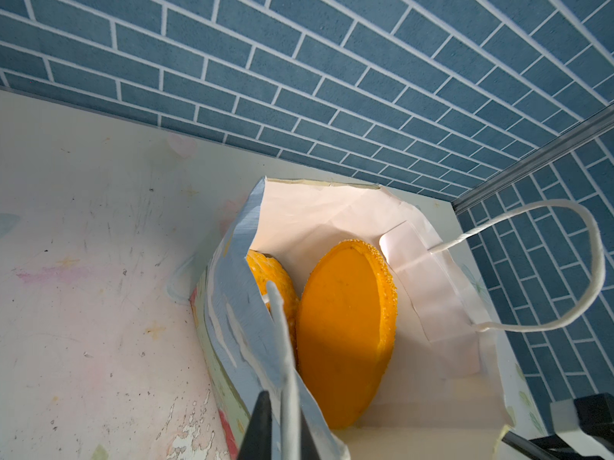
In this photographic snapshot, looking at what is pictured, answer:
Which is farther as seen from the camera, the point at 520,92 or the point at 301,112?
the point at 520,92

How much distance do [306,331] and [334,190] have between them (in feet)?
0.438

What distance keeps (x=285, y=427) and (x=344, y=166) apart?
64.8 centimetres

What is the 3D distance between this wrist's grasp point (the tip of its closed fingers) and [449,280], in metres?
0.190

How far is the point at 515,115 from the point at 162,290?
78.6 cm

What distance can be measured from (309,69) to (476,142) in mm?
474

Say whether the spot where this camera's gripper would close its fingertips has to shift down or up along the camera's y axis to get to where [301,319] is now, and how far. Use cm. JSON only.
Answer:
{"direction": "down", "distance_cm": 2.7}

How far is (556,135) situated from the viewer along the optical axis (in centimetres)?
72.8

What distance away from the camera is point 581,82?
592mm

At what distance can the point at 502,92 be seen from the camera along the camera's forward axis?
58.7 centimetres

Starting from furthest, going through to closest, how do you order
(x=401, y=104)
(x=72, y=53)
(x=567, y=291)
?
(x=567, y=291)
(x=401, y=104)
(x=72, y=53)

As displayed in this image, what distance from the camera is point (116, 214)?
34.9 cm

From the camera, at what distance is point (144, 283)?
32.7cm

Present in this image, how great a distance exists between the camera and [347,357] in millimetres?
221

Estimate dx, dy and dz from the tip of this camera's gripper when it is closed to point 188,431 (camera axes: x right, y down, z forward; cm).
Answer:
(-13.2, 17.0, 19.3)

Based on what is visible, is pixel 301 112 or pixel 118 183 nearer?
pixel 118 183

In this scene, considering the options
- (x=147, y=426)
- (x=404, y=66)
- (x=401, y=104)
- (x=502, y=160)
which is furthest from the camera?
(x=502, y=160)

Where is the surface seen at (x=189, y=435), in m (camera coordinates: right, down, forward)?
(-0.143, 0.233, 0.281)

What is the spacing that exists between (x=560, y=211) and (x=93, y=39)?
1.017m

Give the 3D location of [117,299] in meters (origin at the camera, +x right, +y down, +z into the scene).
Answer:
(-0.247, 0.084, 0.303)

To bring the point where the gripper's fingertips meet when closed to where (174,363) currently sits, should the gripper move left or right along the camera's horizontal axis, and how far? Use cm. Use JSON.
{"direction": "left", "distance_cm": 15.9}

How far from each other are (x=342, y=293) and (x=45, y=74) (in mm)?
531

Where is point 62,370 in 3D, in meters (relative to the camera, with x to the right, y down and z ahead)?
(-0.272, 0.145, 0.246)

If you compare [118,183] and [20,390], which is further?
[118,183]

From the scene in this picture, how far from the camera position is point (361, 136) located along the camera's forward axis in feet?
1.996

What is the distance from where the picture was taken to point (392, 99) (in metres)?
0.543

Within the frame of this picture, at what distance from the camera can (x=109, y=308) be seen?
29.4 centimetres
